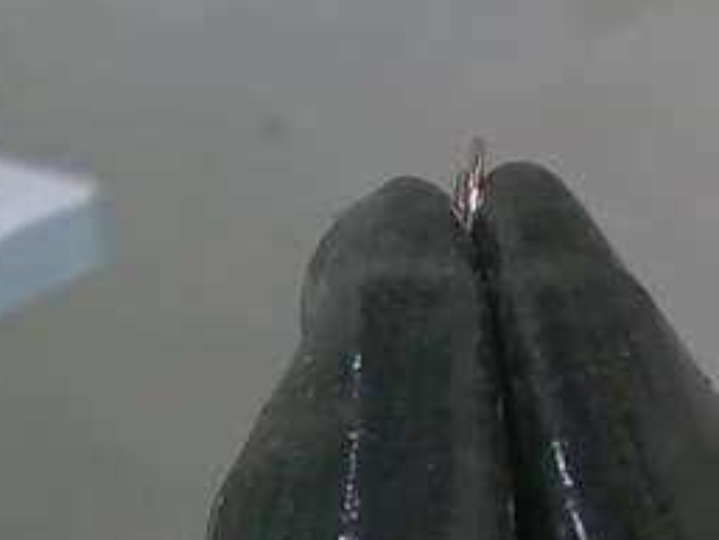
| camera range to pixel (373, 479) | 6 cm. |
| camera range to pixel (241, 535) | 6 cm. |
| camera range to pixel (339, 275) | 8 cm. |
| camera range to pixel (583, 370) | 7 cm. |
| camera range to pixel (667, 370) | 7 cm. |
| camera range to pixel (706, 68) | 57 cm. |
